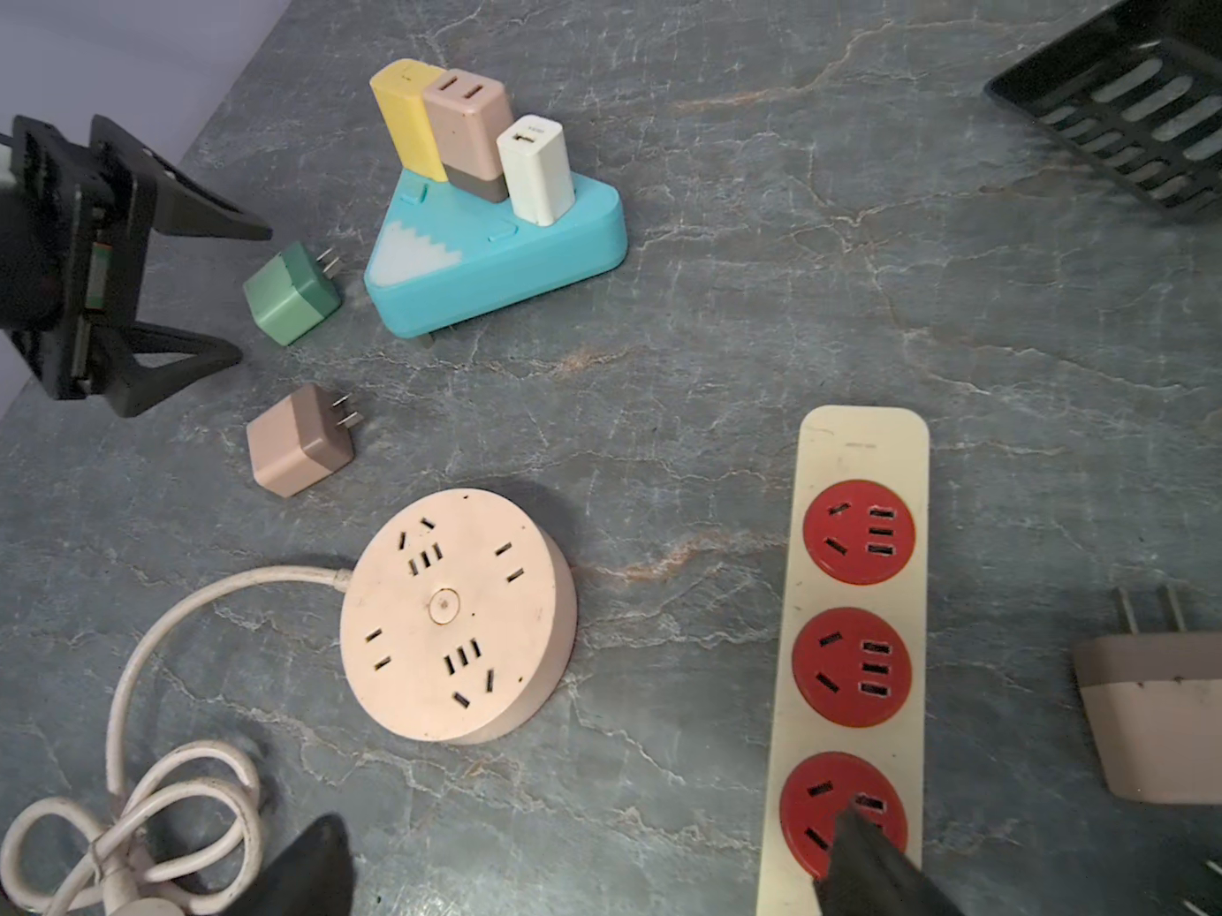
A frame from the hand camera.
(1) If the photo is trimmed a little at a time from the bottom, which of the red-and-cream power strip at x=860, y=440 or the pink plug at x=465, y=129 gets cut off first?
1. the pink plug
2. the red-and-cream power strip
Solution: 2
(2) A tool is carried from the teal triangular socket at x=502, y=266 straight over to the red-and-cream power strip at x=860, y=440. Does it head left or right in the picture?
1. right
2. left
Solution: 1
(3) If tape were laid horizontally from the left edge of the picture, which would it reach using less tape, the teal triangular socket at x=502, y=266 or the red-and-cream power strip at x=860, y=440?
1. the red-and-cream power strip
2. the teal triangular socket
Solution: 2
